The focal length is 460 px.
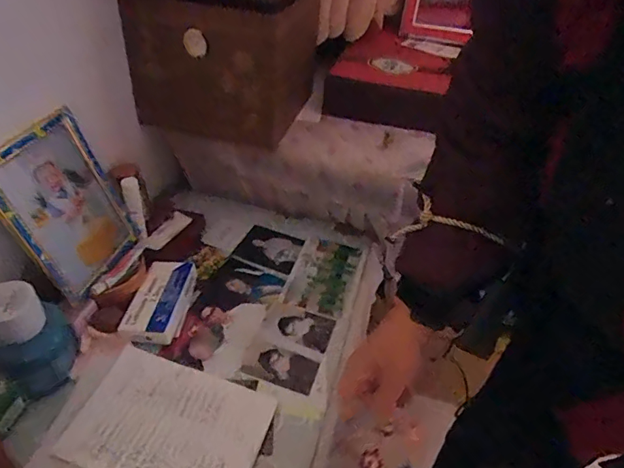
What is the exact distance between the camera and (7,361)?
0.453 meters

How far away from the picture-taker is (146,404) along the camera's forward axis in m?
0.499

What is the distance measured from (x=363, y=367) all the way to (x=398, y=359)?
0.032 metres

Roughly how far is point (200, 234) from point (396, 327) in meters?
0.391

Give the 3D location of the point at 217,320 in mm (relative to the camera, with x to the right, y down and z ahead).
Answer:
(-124, 113, 599)

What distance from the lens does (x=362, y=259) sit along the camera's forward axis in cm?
70.7

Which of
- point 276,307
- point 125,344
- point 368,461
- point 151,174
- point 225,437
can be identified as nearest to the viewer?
point 368,461

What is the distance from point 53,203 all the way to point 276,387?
0.329 metres

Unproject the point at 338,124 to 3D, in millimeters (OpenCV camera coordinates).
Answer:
(41, -173, 738)

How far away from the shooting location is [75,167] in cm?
54.6

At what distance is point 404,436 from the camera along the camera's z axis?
44.5 cm

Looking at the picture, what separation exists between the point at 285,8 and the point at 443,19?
1.421 feet

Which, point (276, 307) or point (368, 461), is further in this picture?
point (276, 307)

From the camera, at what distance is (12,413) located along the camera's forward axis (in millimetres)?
464

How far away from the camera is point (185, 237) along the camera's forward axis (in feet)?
2.246

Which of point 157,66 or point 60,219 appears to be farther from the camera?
point 157,66

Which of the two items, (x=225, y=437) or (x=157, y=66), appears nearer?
(x=225, y=437)

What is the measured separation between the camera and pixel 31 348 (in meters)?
0.471

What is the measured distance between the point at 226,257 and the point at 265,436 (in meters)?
0.285

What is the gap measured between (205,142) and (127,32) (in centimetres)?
19.1

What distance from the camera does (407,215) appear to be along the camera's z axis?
683mm

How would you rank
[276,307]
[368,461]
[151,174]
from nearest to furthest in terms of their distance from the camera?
[368,461] < [276,307] < [151,174]

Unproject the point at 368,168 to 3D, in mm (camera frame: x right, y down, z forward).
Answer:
(81, -95, 675)
